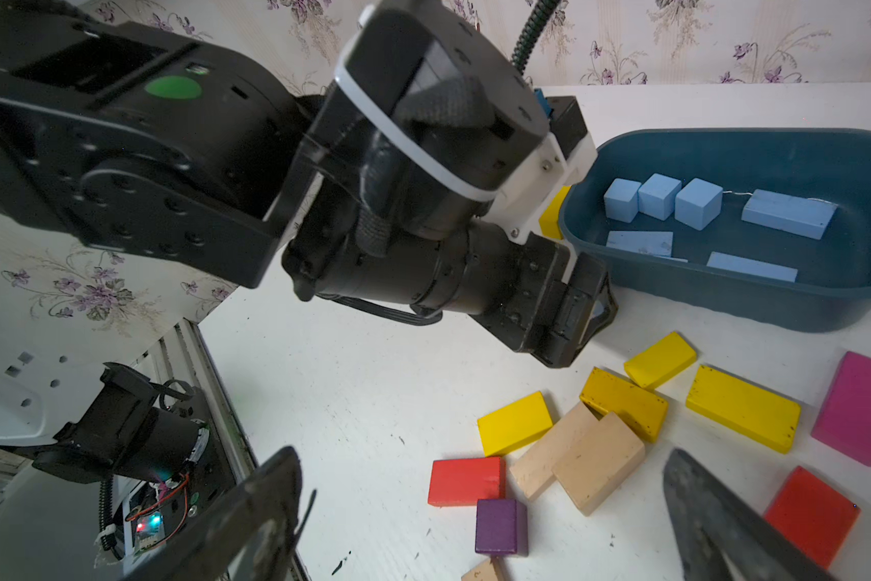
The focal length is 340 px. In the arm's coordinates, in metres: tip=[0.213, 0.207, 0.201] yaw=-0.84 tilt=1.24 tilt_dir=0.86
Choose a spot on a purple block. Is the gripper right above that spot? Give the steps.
Purple block: at (500, 524)
Going straight down, the gripper lands at: (589, 556)
Error right in the image ≈ -0.053 m
Error up in the image ≈ 0.016 m
Image right, in the arm's axes = (cos(yaw), sin(yaw)) = (cos(-0.84), sin(-0.84)) = (0.667, -0.745)
Image up, in the arm's axes = (-sin(yaw), cos(yaw)) = (0.745, 0.667)
Move = error right * image right + error up * image up = -0.053 * (0.667, -0.745) + 0.016 * (0.745, 0.667) = (-0.023, 0.050) m
Goal = tip + move = (0.213, 0.207) + (-0.023, 0.050) = (0.190, 0.257) m
Distance to move = sqrt((-0.023)^2 + 0.050^2) = 0.055 m
Lined up (within 0.02 m)? 0.055 >= 0.02, so no
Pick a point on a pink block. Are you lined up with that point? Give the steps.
Pink block: at (860, 407)
Going straight down, the gripper lands at: (589, 556)
Error right in the image ≈ 0.183 m
Error up in the image ≈ 0.065 m
Image right, in the arm's axes = (cos(yaw), sin(yaw)) = (cos(-0.84), sin(-0.84)) = (0.667, -0.745)
Image up, in the arm's axes = (-sin(yaw), cos(yaw)) = (0.745, 0.667)
Move = error right * image right + error up * image up = 0.183 * (0.667, -0.745) + 0.065 * (0.745, 0.667) = (0.170, -0.093) m
Goal = tip + move = (0.213, 0.207) + (0.170, -0.093) = (0.383, 0.114) m
Distance to move = sqrt(0.170^2 + (-0.093)^2) = 0.194 m
Lined up (within 0.02 m)? 0.194 >= 0.02, so no
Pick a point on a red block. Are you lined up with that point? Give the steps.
Red block: at (809, 513)
Going straight down, the gripper lands at: (589, 556)
Error right in the image ≈ 0.129 m
Error up in the image ≈ 0.015 m
Image right, in the arm's axes = (cos(yaw), sin(yaw)) = (cos(-0.84), sin(-0.84)) = (0.667, -0.745)
Image up, in the arm's axes = (-sin(yaw), cos(yaw)) = (0.745, 0.667)
Move = error right * image right + error up * image up = 0.129 * (0.667, -0.745) + 0.015 * (0.745, 0.667) = (0.097, -0.086) m
Goal = tip + move = (0.213, 0.207) + (0.097, -0.086) = (0.310, 0.121) m
Distance to move = sqrt(0.097^2 + (-0.086)^2) = 0.130 m
Lined up (within 0.02 m)? 0.130 >= 0.02, so no
